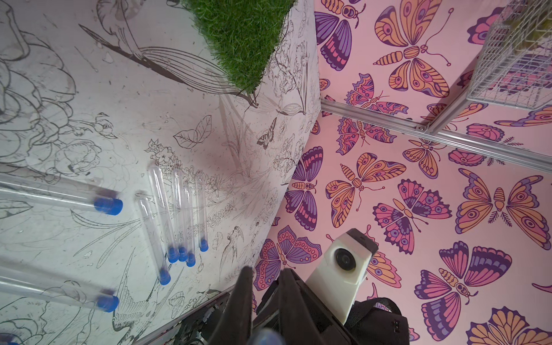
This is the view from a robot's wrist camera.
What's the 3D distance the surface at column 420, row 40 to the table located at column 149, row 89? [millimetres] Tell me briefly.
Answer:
About 598 millimeters apart.
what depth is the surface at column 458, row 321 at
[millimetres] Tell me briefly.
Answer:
I'd estimate 565 millimeters.
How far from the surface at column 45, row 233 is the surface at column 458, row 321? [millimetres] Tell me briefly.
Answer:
Around 924 millimeters.
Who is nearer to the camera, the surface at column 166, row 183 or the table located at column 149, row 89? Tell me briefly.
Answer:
That's the table located at column 149, row 89.
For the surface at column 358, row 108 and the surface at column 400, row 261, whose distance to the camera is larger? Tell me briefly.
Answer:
I'd go with the surface at column 358, row 108.
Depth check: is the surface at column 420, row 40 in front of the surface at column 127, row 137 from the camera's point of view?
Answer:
No
